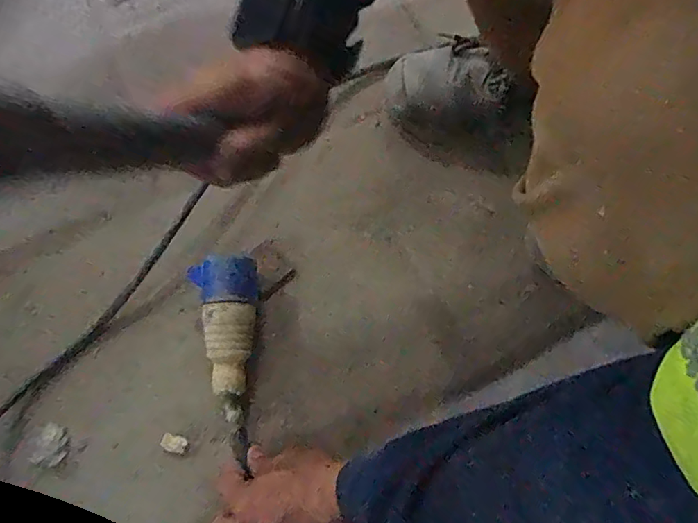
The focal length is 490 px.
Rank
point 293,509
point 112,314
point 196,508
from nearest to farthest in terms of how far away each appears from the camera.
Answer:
point 293,509
point 196,508
point 112,314

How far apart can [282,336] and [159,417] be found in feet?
0.44

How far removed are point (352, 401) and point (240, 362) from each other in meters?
0.11

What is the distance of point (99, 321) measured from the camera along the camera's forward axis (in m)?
0.47

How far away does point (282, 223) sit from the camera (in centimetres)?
50.1

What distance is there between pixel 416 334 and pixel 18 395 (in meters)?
0.37

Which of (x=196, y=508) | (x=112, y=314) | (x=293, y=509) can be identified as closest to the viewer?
(x=293, y=509)

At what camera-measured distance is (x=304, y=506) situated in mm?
352

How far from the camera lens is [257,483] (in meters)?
0.37

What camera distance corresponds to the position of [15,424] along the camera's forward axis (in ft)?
1.44

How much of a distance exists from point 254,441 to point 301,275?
0.16m

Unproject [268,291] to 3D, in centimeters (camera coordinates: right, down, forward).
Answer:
(-7.9, 3.0, 48.3)

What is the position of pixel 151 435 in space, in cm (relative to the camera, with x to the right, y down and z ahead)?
(-18.1, 16.0, 44.7)

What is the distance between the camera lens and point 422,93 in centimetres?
49.7

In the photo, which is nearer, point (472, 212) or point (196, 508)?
point (196, 508)

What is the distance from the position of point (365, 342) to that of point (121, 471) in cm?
24.8

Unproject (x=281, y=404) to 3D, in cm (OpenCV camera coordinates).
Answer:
(-6.3, 13.3, 45.3)

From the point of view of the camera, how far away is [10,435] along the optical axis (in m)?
0.44

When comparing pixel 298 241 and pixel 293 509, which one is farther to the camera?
pixel 298 241

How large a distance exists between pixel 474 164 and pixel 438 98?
7.7 centimetres

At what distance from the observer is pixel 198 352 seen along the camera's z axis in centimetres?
46.8

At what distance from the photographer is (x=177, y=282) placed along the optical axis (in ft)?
1.62
